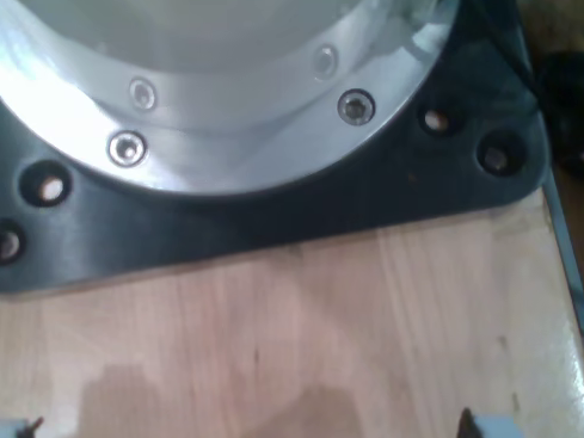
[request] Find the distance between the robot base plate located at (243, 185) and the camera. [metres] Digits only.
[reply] 0.165
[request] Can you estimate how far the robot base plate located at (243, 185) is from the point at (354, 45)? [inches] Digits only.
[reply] 1.5
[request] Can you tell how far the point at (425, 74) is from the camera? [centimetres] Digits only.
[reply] 17.0
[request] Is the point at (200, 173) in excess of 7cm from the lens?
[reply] yes
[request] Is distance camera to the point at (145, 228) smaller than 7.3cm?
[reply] no
